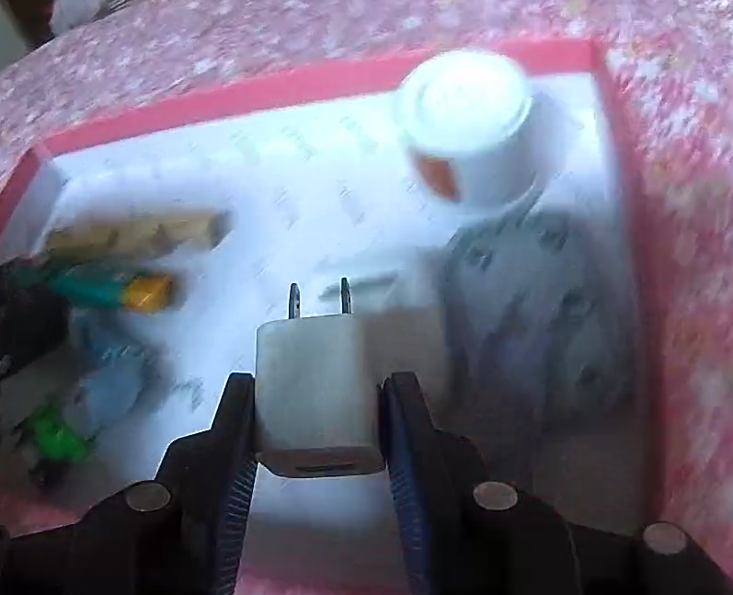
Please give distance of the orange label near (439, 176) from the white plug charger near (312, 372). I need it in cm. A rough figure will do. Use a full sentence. Taking depth into account, the orange label near (439, 176) and the white plug charger near (312, 372) are 8 cm apart.
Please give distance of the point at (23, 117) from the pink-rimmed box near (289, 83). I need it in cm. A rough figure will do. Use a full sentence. Taking depth into account, the point at (23, 117) and the pink-rimmed box near (289, 83) are 29 cm apart.
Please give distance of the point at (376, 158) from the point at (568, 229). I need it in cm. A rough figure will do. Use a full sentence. Taking depth into account, the point at (376, 158) and the point at (568, 229) are 8 cm apart.
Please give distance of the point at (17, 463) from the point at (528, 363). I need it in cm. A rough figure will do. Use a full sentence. Taking depth into account, the point at (17, 463) and the point at (528, 363) are 19 cm apart.
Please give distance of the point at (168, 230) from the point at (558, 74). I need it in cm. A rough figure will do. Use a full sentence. Taking depth into account, the point at (168, 230) and the point at (558, 74) are 17 cm apart.
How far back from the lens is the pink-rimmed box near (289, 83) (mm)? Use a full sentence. The pink-rimmed box near (289, 83) lies at roughly 216 mm from the camera.
